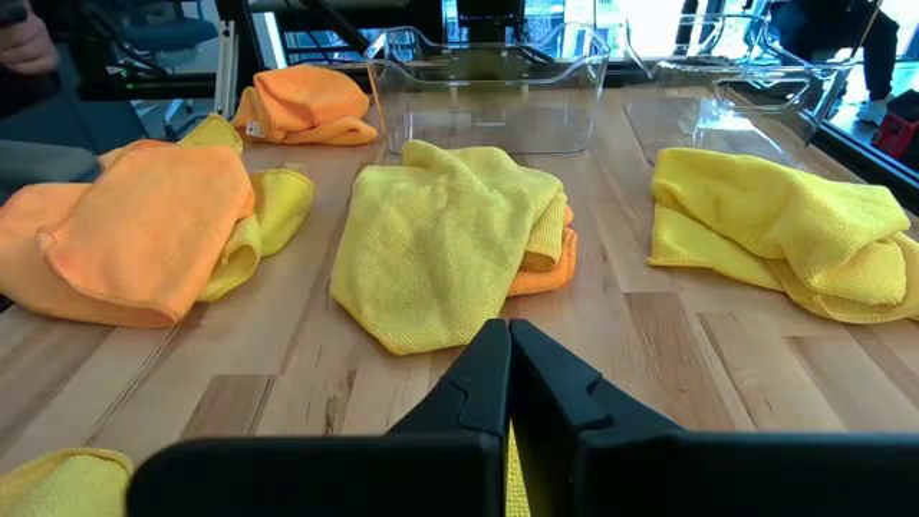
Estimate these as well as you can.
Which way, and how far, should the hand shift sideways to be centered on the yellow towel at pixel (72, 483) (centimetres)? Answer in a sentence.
The horizontal offset in the image from the tool tip to the yellow towel at pixel (72, 483) is 18.6 cm to the left.
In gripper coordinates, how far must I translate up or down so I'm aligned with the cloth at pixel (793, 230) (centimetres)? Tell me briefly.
The gripper should go 3.6 cm down.
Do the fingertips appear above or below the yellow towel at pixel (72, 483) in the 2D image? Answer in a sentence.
In the 2D image, the fingertips are above the yellow towel at pixel (72, 483).
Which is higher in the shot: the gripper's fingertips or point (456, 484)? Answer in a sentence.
The gripper's fingertips are higher in the shot.
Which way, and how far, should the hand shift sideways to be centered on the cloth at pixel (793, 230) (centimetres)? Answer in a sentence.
The horizontal offset in the image from the tool tip to the cloth at pixel (793, 230) is 20.8 cm to the right.
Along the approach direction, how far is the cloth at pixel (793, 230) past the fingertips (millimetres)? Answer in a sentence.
Along the gripper's pointing direction, the cloth at pixel (793, 230) lies ahead of the fingertips by 205 mm.
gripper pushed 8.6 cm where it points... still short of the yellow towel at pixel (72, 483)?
no
